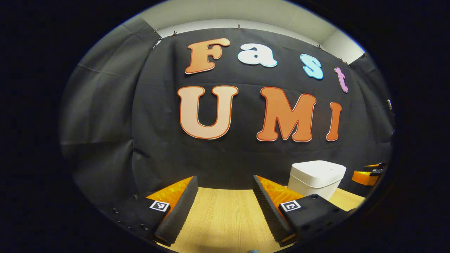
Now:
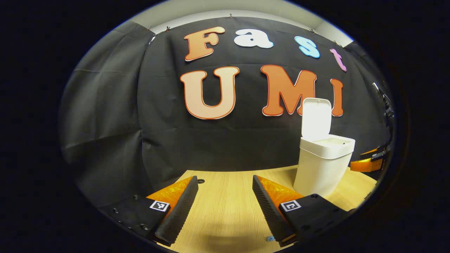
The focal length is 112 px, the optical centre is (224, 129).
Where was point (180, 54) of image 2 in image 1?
[181, 65]
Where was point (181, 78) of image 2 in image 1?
[178, 92]
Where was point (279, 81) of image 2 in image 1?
[277, 105]
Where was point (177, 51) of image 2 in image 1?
[178, 61]
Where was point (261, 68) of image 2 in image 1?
[260, 90]
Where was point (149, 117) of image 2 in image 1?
[142, 128]
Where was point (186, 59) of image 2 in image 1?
[186, 71]
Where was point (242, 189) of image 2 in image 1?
[229, 206]
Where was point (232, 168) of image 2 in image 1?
[220, 186]
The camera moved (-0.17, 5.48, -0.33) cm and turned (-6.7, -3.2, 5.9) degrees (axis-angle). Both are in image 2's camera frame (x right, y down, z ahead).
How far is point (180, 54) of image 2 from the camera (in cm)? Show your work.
Match in image 1: (181, 65)
Lens distortion: too large to triangulate
Depth ≈ 51.8 cm
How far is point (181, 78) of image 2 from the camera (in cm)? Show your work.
Match in image 1: (178, 92)
Lens distortion: too large to triangulate
Depth ≈ 54.9 cm
